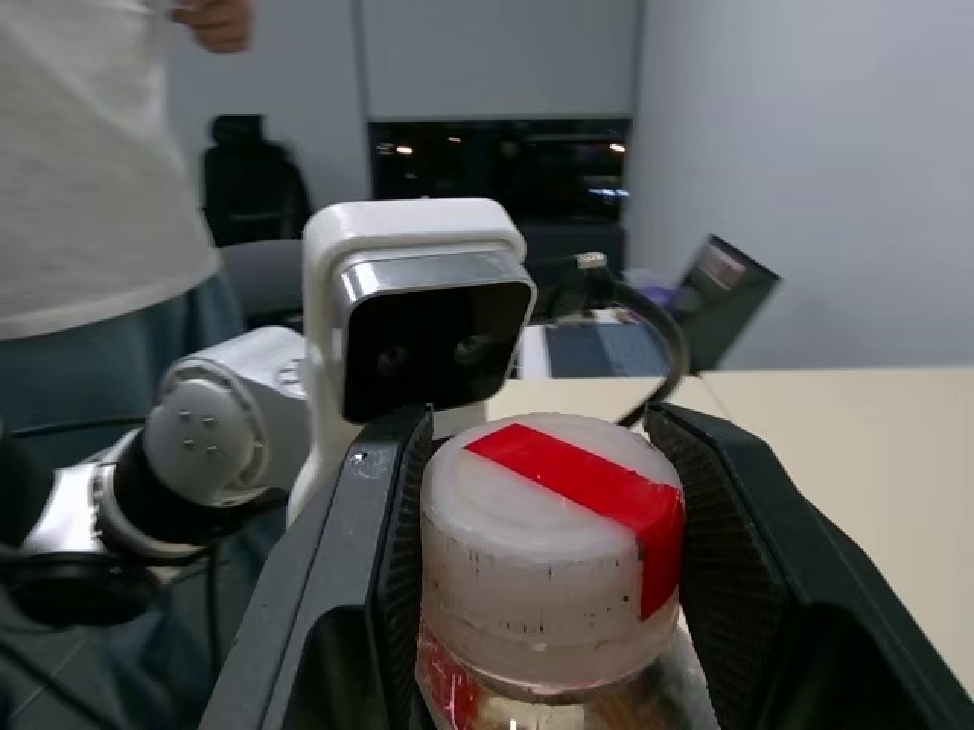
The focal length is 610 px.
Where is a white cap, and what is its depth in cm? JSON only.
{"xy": [536, 577], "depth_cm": 7.3}
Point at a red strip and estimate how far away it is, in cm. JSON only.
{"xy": [644, 505], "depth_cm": 7.8}
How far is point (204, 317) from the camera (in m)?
0.776
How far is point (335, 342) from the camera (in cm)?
12.2
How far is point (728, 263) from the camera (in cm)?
102.4
